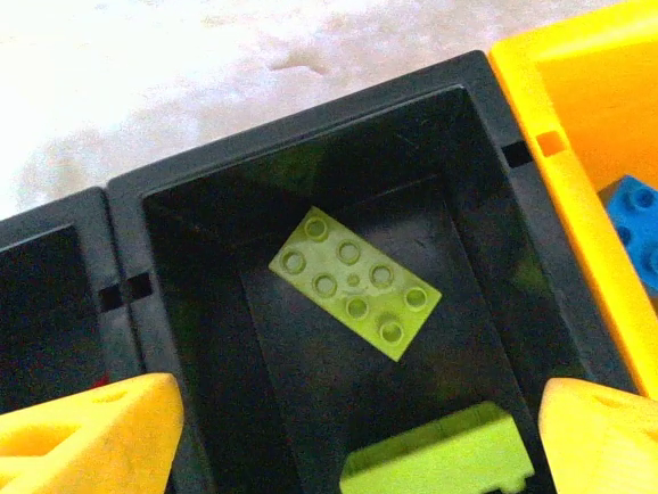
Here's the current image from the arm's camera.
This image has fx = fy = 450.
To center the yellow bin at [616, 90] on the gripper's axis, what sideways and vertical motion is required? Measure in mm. 98 mm to the right / 47 mm up.
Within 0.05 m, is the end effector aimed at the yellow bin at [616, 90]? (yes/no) No.
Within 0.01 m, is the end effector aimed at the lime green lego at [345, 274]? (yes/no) No.
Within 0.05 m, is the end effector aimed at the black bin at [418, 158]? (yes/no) Yes.
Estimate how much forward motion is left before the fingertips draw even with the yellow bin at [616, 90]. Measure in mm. Approx. 110 mm.
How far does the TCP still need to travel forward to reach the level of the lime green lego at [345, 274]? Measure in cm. Approx. 8.3 cm.
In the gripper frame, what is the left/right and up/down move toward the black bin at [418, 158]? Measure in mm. 22 mm to the right / 23 mm up.
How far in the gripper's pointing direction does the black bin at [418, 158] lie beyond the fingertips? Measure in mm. Approx. 100 mm.
